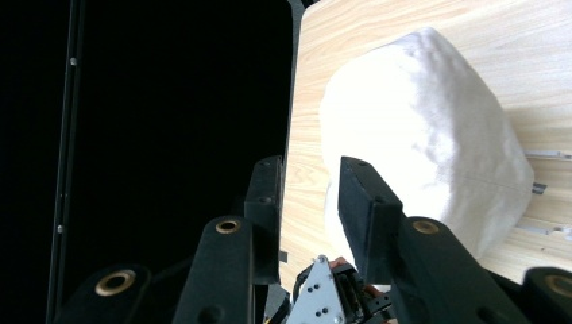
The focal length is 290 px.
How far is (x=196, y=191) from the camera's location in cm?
113.2

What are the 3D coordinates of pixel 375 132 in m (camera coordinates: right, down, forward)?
(0.073, -0.024, 0.235)

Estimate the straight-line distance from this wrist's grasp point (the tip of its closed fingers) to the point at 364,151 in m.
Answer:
0.144

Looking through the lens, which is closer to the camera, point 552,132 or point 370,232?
point 370,232

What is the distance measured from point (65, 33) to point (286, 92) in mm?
775

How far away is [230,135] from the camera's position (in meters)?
1.149

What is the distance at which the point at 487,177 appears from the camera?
0.718ft

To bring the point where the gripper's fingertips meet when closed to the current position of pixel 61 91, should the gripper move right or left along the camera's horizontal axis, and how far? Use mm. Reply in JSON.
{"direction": "left", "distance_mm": 675}

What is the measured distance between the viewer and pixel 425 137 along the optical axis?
0.215 meters

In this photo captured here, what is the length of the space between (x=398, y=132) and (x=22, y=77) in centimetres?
104.1

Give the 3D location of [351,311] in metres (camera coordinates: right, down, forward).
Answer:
(0.064, 0.143, 0.280)

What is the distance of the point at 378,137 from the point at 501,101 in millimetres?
184

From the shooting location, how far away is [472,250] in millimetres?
232

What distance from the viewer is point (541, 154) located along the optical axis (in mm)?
285

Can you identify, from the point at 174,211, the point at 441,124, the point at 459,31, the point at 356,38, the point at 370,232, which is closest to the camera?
the point at 370,232

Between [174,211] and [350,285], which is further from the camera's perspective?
[174,211]

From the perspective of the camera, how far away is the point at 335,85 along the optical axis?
262mm

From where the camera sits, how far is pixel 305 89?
0.585m

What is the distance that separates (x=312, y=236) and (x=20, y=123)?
89.8cm

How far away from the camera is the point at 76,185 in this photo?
36.46 inches

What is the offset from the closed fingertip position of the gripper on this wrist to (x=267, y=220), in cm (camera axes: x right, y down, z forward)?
(-1.4, 0.7, -3.5)

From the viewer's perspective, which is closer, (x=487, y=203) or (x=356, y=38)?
(x=487, y=203)

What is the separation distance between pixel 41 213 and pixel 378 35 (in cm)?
107.9

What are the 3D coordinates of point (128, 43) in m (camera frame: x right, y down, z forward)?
(-0.491, -0.374, 0.915)

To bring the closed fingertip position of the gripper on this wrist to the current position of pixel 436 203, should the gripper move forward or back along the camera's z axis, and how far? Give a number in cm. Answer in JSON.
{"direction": "forward", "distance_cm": 9.7}

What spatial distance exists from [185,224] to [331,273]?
0.973 meters

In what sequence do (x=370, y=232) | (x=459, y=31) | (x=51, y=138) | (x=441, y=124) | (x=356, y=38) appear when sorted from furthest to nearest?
1. (x=51, y=138)
2. (x=356, y=38)
3. (x=459, y=31)
4. (x=441, y=124)
5. (x=370, y=232)
